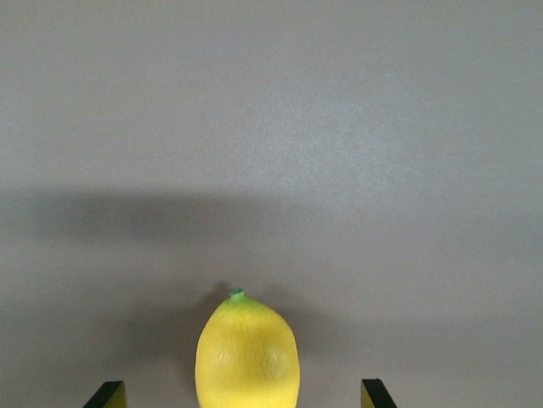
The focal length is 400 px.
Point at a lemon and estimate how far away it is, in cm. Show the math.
Position in the image: (248, 368)
Endpoints: (194, 367), (299, 367)
Apparent size = 299 − 194 = 105 px
Actual size ≈ 5.7 cm
Depth = focal length × actual size ÷ apparent size = 400 × 5.7 ÷ 105 = 21.7 cm
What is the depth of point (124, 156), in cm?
23.7
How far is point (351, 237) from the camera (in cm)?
24.8
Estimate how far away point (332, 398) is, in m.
0.26
